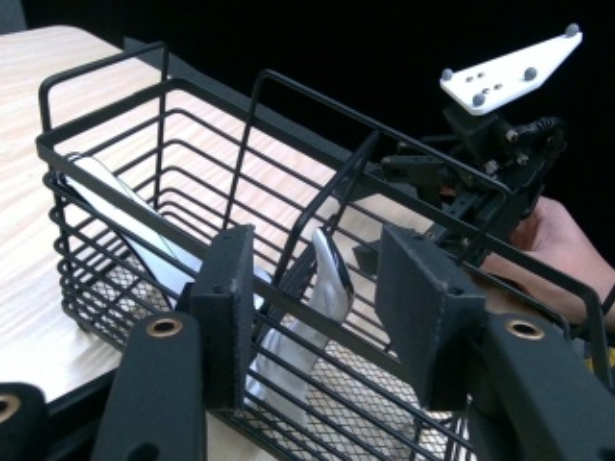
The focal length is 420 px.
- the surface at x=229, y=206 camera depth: 0.22m.
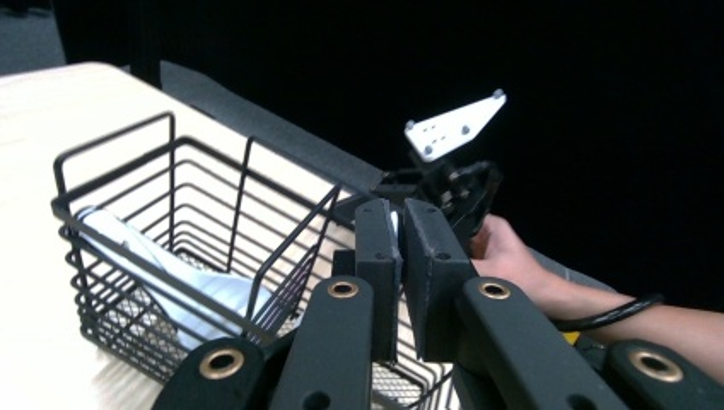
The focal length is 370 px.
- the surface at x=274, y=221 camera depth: 0.37m.
